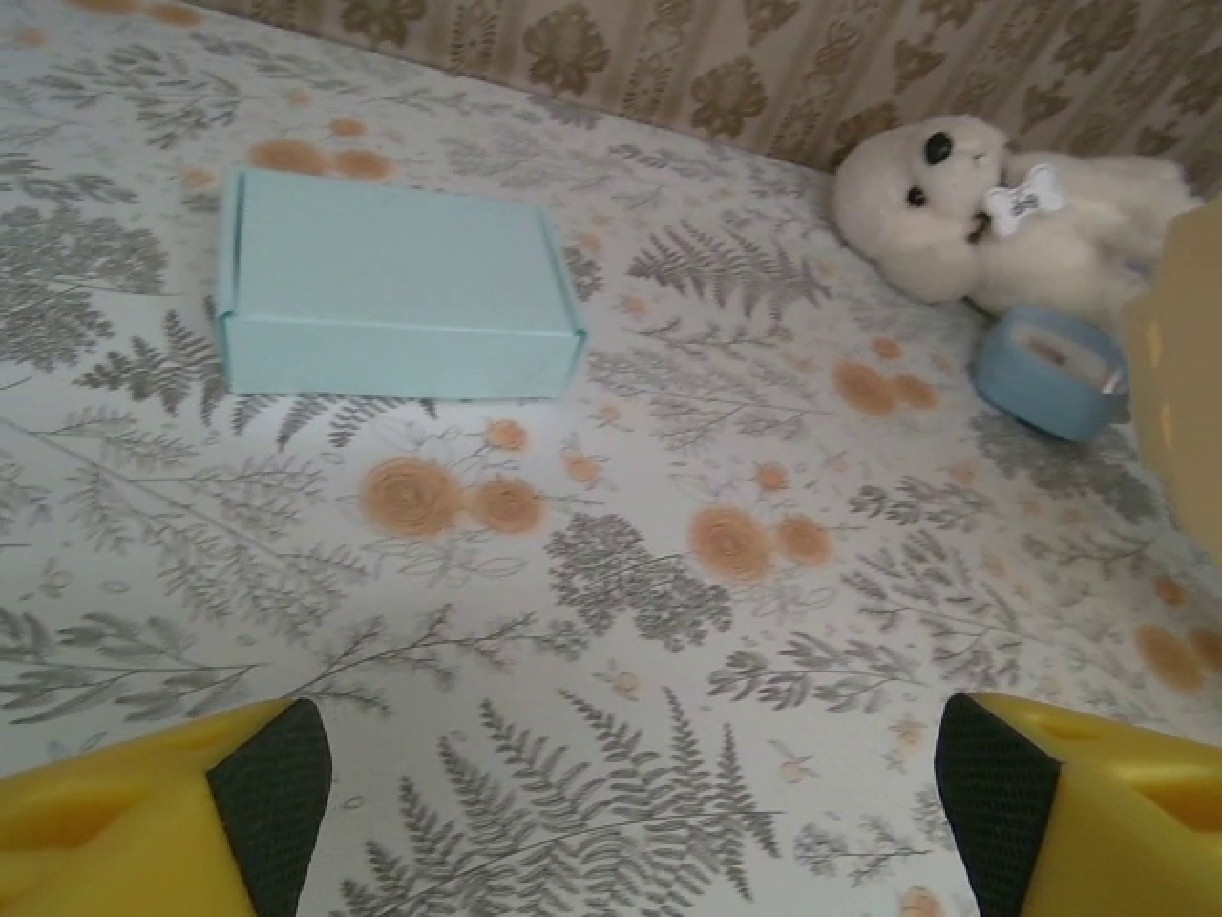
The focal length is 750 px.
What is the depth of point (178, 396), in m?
0.305
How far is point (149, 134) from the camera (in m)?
0.397
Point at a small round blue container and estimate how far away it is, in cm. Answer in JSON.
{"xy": [1047, 373], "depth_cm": 46.8}
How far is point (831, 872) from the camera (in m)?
0.271
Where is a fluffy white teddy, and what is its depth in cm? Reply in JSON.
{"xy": [995, 201], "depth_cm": 50.3}
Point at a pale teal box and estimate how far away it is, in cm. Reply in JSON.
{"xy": [392, 287], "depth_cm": 32.4}
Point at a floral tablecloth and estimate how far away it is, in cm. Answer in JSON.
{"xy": [632, 572], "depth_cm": 32.4}
